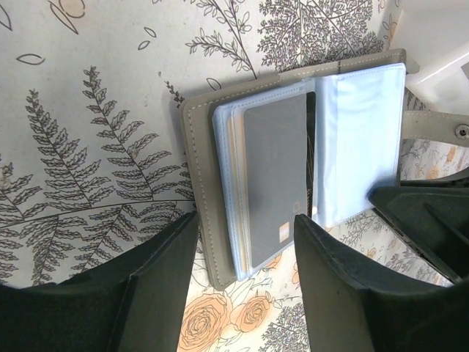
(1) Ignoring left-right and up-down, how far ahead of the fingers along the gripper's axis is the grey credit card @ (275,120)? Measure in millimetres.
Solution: Along the tool axis, the grey credit card @ (275,120) sits beyond the tool tip by 39 millimetres.
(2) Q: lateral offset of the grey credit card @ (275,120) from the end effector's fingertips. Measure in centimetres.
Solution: Centering the tool tip on the grey credit card @ (275,120) calls for a sideways translation of 1.4 centimetres to the right.
